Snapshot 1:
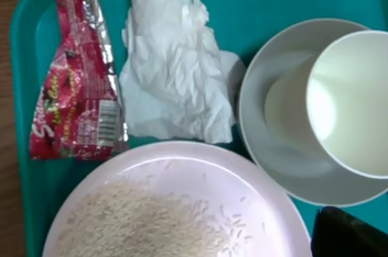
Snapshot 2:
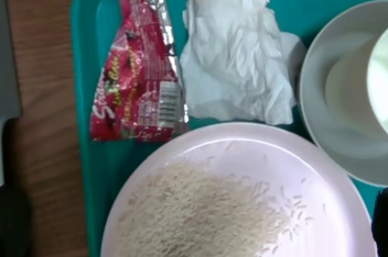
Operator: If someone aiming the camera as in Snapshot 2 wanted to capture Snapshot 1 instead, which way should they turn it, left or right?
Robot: Right.
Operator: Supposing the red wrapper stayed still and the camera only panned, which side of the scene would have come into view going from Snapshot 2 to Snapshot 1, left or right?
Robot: Right.
